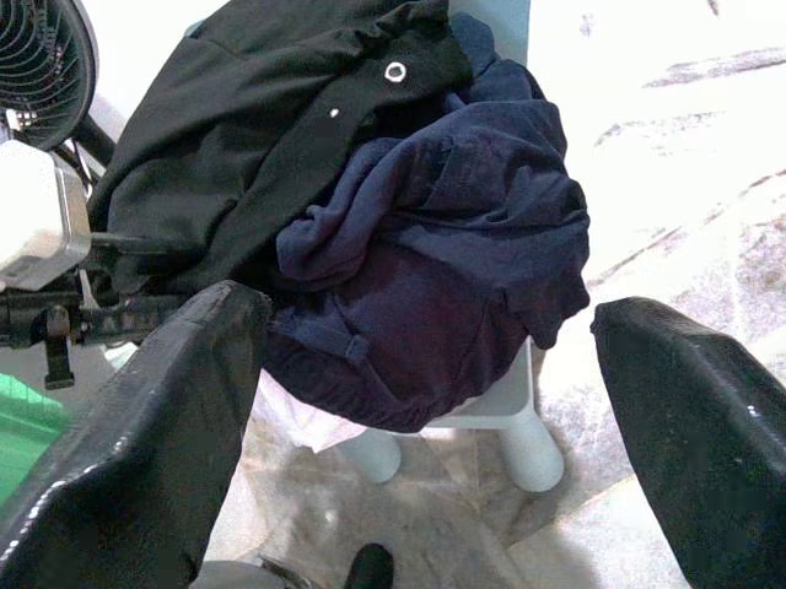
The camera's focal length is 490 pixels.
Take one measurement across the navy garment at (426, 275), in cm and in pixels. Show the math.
Actual span ≈ 27.5 cm
Endpoints: (320, 406), (558, 116)
Span in pixels = √((558 − 320)² + (406 − 116)²) = 375 px
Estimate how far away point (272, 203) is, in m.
0.285
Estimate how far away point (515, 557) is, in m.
0.708
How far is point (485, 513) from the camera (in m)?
0.751
